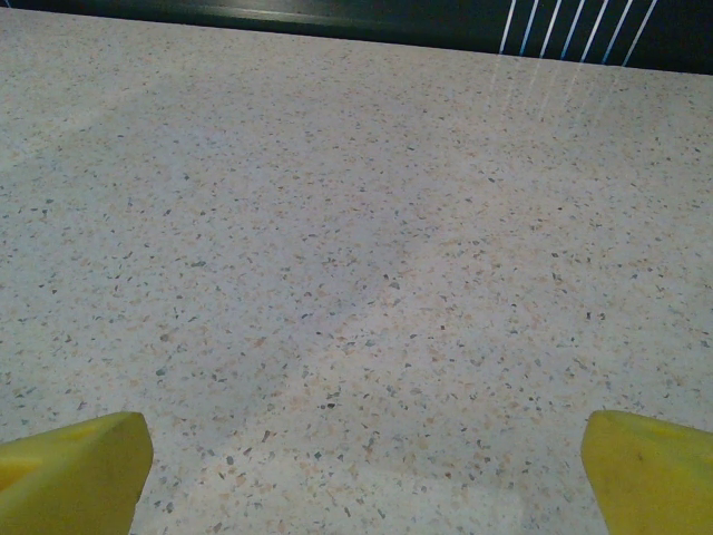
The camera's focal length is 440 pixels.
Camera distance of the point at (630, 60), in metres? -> roughly 0.393 metres
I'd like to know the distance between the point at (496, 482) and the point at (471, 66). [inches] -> roughly 13.3 inches
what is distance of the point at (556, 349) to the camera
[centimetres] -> roughly 19.9 centimetres
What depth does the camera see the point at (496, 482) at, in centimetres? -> roughly 16.2 centimetres
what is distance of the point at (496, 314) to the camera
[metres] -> roughly 0.210 metres
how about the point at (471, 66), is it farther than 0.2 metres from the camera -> yep
